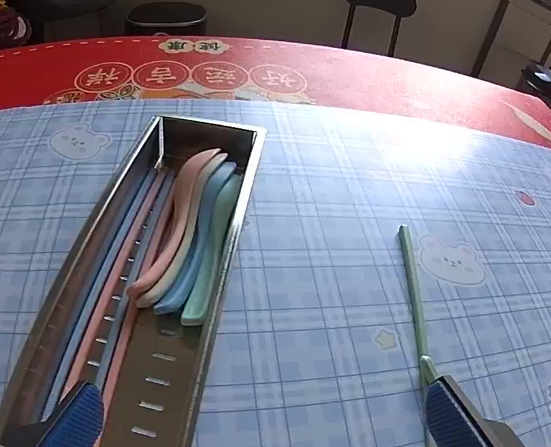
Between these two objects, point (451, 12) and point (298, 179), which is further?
point (451, 12)

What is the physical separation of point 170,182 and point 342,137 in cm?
19.2

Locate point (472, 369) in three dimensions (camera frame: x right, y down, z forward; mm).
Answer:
(141, 100, 246)

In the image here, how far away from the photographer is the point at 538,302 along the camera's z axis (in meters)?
0.30

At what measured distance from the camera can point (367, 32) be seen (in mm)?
1242

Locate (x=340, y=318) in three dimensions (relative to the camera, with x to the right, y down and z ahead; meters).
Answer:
(0.044, 0.063, 0.260)

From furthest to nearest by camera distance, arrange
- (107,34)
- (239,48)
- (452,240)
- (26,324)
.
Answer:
(107,34) > (239,48) > (452,240) > (26,324)

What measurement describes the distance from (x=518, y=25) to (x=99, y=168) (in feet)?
5.49

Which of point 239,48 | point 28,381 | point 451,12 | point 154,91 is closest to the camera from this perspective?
point 28,381

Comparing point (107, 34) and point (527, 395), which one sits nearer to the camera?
point (527, 395)

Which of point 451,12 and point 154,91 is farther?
point 451,12

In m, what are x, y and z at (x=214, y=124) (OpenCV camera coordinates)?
(-0.050, -0.083, 0.322)

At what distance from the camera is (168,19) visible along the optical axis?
0.98 metres

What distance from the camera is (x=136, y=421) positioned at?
0.621 ft

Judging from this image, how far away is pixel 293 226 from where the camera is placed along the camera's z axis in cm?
31.0

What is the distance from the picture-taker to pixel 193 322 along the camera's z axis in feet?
0.72

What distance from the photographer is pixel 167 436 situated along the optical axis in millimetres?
187

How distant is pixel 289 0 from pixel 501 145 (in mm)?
942

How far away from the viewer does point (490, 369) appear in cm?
24.7

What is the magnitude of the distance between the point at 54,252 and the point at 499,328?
34.3 cm

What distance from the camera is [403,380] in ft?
0.77

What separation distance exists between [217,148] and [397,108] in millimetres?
288

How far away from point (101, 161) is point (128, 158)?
0.239ft
